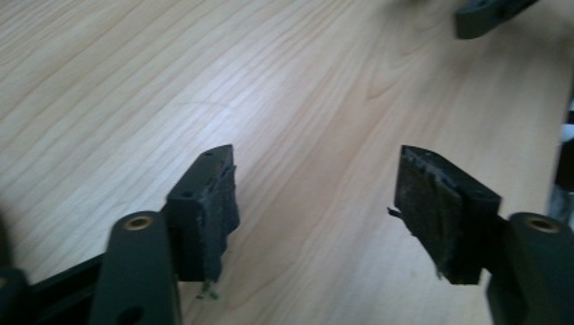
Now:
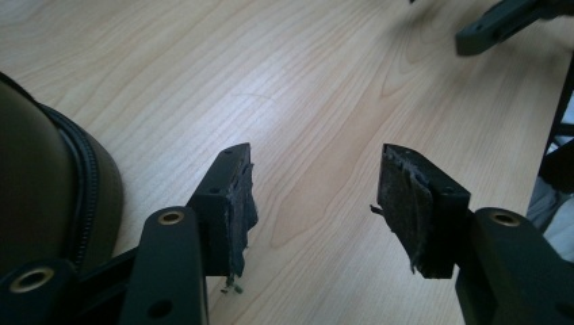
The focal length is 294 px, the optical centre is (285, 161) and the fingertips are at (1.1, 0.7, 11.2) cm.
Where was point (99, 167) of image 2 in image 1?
out of view
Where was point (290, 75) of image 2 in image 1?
[253, 75]
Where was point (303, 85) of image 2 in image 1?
[271, 88]
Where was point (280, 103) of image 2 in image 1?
[241, 112]
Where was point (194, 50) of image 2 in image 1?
[126, 47]
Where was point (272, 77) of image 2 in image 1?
[230, 79]
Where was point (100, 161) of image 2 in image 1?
out of view
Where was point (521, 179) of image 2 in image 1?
[537, 171]
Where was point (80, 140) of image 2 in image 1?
out of view
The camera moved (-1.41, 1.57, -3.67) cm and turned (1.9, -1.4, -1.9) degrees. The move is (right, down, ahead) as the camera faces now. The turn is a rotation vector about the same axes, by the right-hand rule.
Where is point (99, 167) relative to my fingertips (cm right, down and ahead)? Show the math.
Same point in image 1: out of view, so can't triangulate
Depth by eye ≈ 12.1 cm
Right of the camera = (x − centre x) × depth ÷ focal length = (99 − 285) × 12.1 ÷ 294 = -7.7 cm
Down from the camera = (y − centre y) × depth ÷ focal length = (167 − 161) × 12.1 ÷ 294 = 0.2 cm
From the fingertips = (right, down, depth) − fingertips = (-7.7, 0.2, 12.1) − (1.1, 0.7, 11.2) = (-8.8, -0.5, 0.9) cm
Is that point where the fingertips would close? no
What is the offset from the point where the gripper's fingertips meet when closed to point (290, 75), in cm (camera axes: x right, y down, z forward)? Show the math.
Same point in image 1: (253, 75)
Lens distortion: small
With the camera's turn undone = (253, 75) rotated by (-1.9, 1.4, 1.9) degrees = (263, 85)
Shift in x = 263 − 290 = -27 px
Pixels from centre = 263 − 285 = -22 px
Depth = (focal length × move right − pixels from centre × move ahead) ÷ shift = (294 × (-1.41) − (-22) × (-3.67)) ÷ (-27) = (-414.54 − 80.74) ÷ (-27) = -495.28 ÷ (-27) = 18.3 cm
Right of the camera = (x − centre x) × depth ÷ focal length = (290 − 285) × 18.3 ÷ 294 = 0.3 cm
Down from the camera = (y − centre y) × depth ÷ focal length = (75 − 161) × 18.3 ÷ 294 = -5.4 cm
From the fingertips = (right, down, depth) − fingertips = (0.3, -5.4, 18.3) − (1.1, 0.7, 11.2) = (-0.8, -6.1, 7.1) cm
Is that point where the fingertips would close? no
